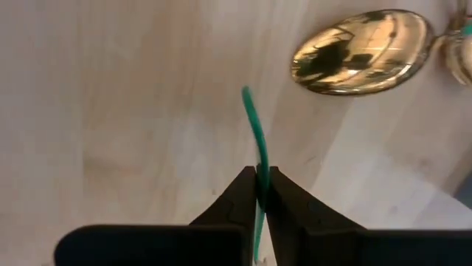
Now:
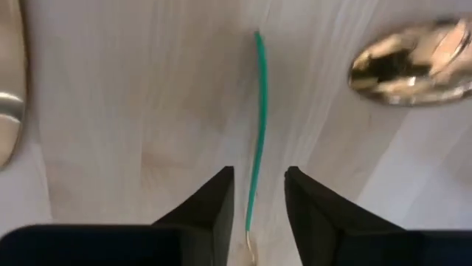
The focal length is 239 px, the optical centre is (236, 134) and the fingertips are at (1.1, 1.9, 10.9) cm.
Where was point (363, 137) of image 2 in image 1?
[312, 126]
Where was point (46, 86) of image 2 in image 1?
out of view
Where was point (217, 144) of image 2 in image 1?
[166, 144]
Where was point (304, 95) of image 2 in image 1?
[251, 89]
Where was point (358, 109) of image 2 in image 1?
[304, 100]
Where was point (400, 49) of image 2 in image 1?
[338, 41]
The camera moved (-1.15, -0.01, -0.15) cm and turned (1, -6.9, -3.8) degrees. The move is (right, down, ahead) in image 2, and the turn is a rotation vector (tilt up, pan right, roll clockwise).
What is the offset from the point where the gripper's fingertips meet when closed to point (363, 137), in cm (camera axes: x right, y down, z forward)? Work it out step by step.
Match in image 1: (312, 126)
Lens distortion: small
Corrected for the turn = (312, 126) rotated by (-1, 6.9, 3.8) degrees = (345, 136)
Shift in x = 345 - 363 = -18 px
Pixels from centre = 345 - 236 = 109 px
Depth = (focal length * move right - pixels from centre * move ahead) / shift = (239 * (-1.15) - 109 * (-0.15)) / (-18) = (-274.85 - (-16.35)) / (-18) = -258.5 / (-18) = 14.4 cm
Right of the camera = (x - centre x) * depth / focal length = (363 - 236) * 14.4 / 239 = 7.7 cm
Down from the camera = (y - centre y) * depth / focal length = (137 - 134) * 14.4 / 239 = 0.2 cm
Offset = (right, down, depth) - fingertips = (7.7, 0.2, 14.4) - (1.1, 1.9, 10.9) = (6.6, -1.7, 3.5) cm
Between the fingers? no
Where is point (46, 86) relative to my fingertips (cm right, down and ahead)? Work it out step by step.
Match in image 1: out of view, so can't triangulate
Depth by eye ~ 10.7 cm
Right of the camera = (x - centre x) * depth / focal length = (46 - 236) * 10.7 / 239 = -8.5 cm
Down from the camera = (y - centre y) * depth / focal length = (86 - 134) * 10.7 / 239 = -2.1 cm
Offset = (right, down, depth) - fingertips = (-8.5, -2.1, 10.7) - (1.1, 1.9, 10.9) = (-9.6, -4.0, -0.2) cm
Between the fingers? no
